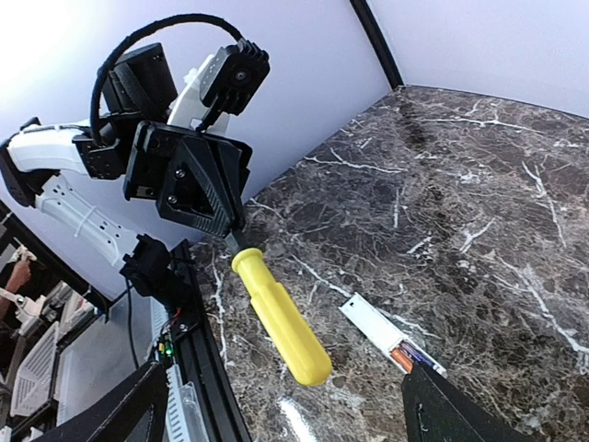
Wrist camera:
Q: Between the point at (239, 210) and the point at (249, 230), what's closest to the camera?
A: The point at (239, 210).
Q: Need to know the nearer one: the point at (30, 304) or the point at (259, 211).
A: The point at (259, 211).
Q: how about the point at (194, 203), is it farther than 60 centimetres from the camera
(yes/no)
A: No.
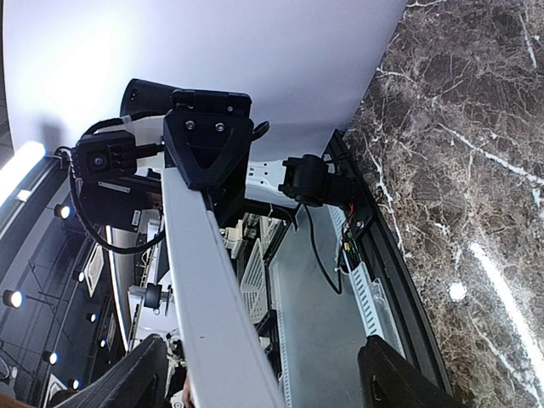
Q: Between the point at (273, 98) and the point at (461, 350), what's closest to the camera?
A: The point at (461, 350).
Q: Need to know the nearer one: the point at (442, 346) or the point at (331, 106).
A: The point at (442, 346).
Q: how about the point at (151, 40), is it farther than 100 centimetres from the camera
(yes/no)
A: No.
